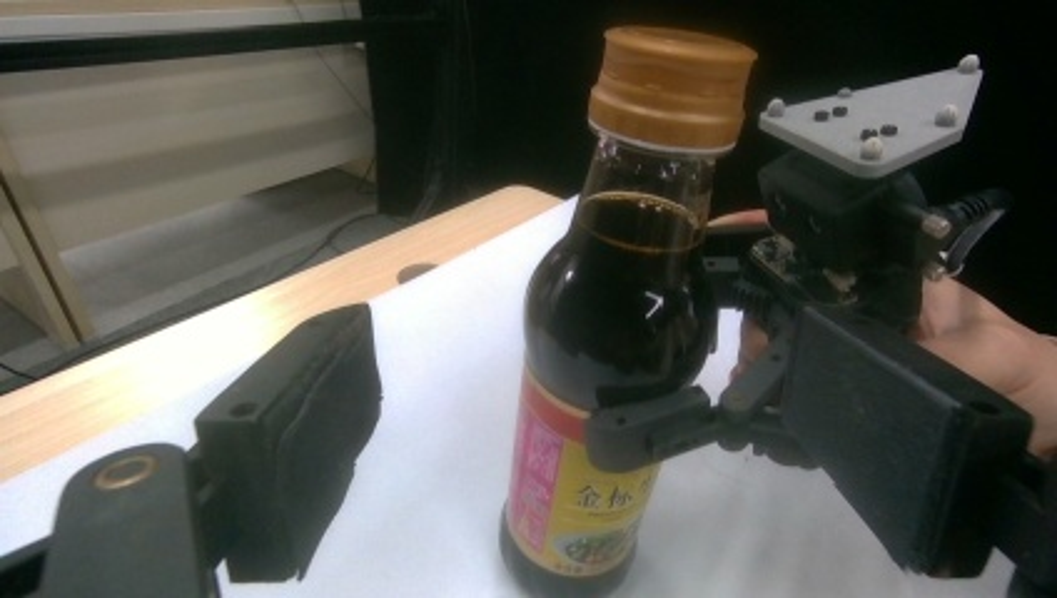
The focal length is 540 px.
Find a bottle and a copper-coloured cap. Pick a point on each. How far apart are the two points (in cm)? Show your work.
Bottle: pixel (621, 312), depth ≈ 16.0 cm
Copper-coloured cap: pixel (674, 78), depth ≈ 13.0 cm
Difference across the image ≈ 5.8 cm
Depth difference = 16.0 - 13.0 = 3.0 cm
Distance = sqrt(difference across the image^2 + depth difference^2) = sqrt(5.8^2 + 3.0^2) = 6.5 cm
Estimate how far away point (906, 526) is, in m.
0.070
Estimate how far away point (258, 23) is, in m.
1.125
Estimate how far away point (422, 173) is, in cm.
167.2
